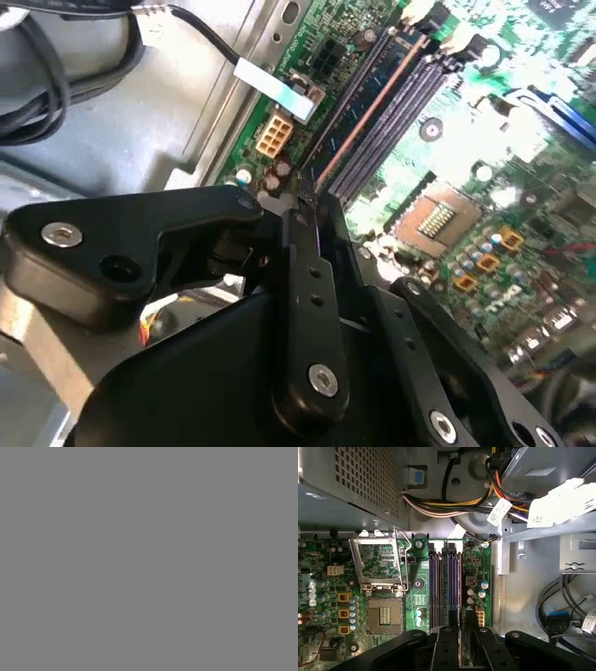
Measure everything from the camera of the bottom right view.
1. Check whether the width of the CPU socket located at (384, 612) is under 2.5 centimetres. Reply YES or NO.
NO
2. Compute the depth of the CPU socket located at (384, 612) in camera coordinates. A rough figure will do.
21 centimetres
